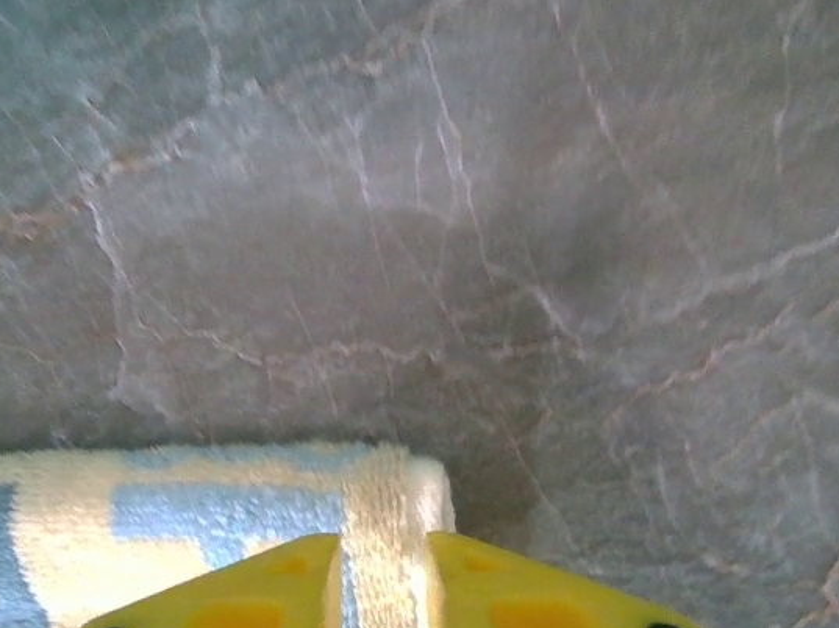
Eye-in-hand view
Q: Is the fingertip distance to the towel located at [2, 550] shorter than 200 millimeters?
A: Yes
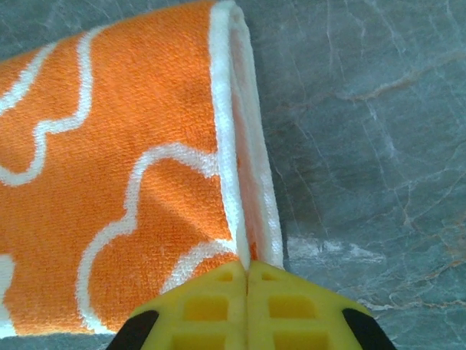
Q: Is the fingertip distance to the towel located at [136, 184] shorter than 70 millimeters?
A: Yes
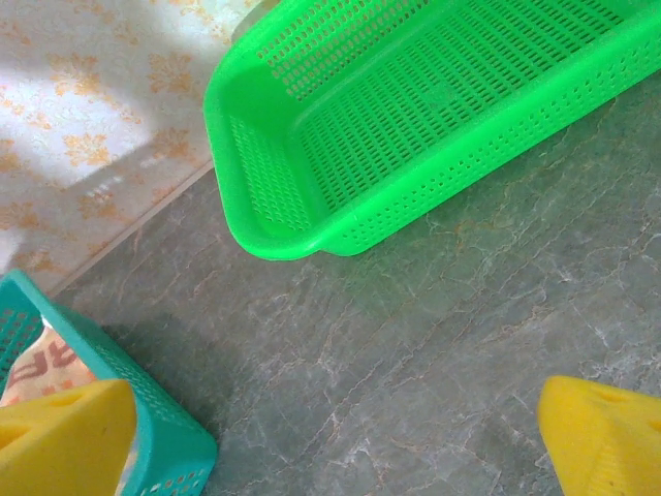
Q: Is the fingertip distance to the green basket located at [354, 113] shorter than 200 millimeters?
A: No
